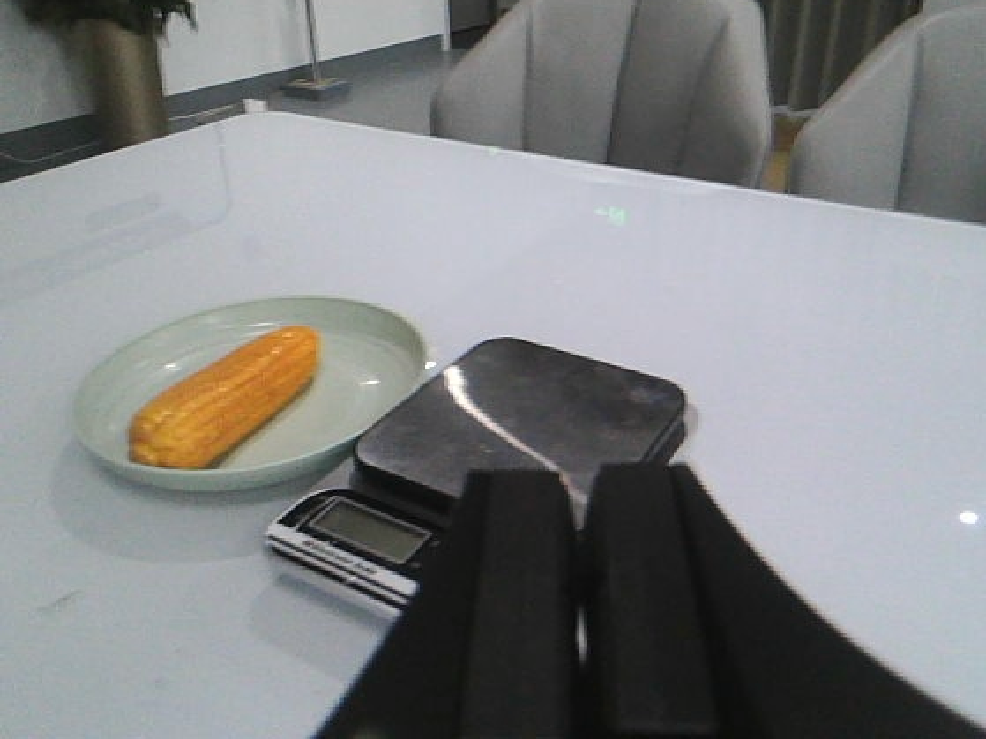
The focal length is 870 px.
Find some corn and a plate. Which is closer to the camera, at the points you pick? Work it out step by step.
Corn: pixel (205, 413), depth ~ 45.6 cm
Plate: pixel (374, 355), depth ~ 56.7 cm
Compare the depths: 45.6 < 56.7
Closer to the camera: corn
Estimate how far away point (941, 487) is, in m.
0.463
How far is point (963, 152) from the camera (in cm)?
104.5
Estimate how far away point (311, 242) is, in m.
0.769
